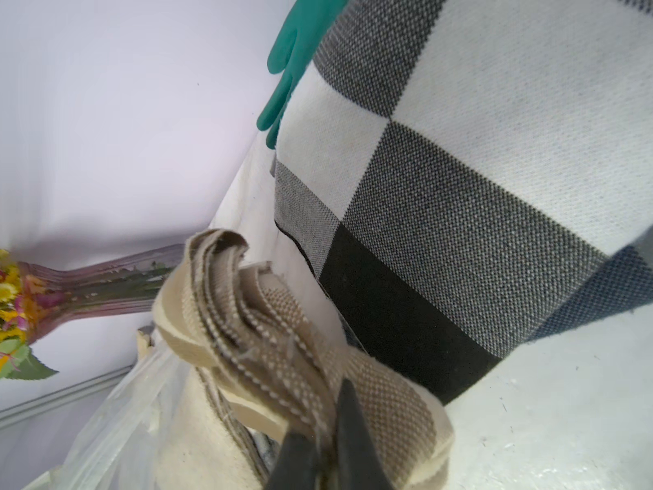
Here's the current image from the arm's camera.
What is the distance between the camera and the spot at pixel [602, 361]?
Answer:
6.8in.
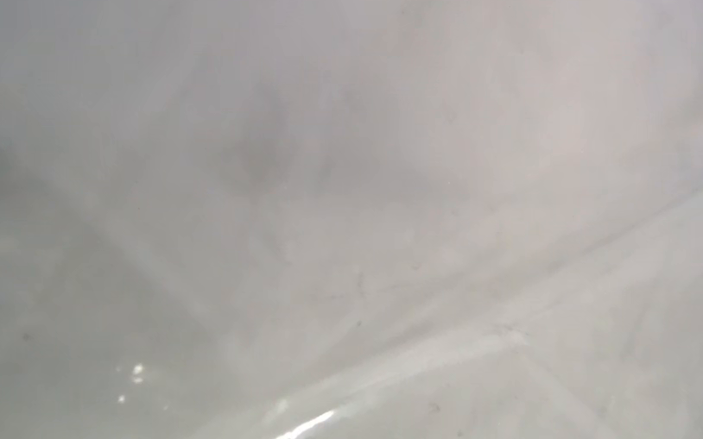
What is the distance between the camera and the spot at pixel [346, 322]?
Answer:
4.8in.
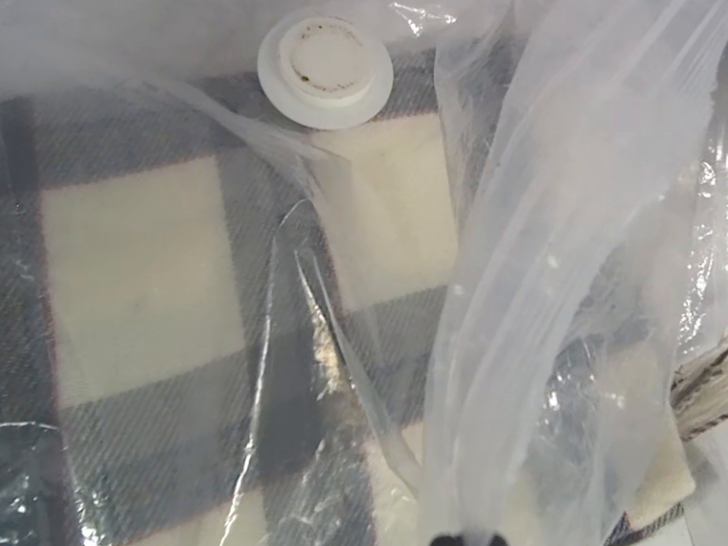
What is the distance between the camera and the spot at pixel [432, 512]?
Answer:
3.9in.
